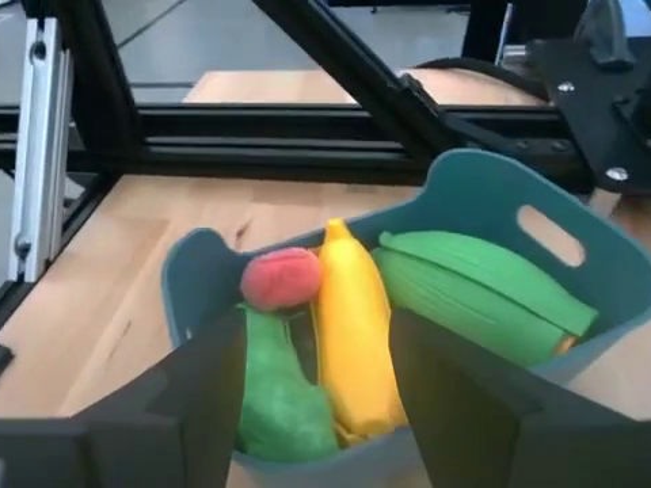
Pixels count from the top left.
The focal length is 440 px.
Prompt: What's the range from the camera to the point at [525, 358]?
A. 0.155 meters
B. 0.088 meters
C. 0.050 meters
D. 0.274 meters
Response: A

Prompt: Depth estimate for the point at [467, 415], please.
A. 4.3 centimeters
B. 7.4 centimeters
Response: B

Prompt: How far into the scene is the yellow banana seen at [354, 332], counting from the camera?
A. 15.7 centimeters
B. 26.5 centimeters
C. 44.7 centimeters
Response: A

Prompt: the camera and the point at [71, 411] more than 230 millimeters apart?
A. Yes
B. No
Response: B

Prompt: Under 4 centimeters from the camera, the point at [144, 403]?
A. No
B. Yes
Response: A

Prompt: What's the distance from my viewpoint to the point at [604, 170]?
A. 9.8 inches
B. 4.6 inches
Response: A

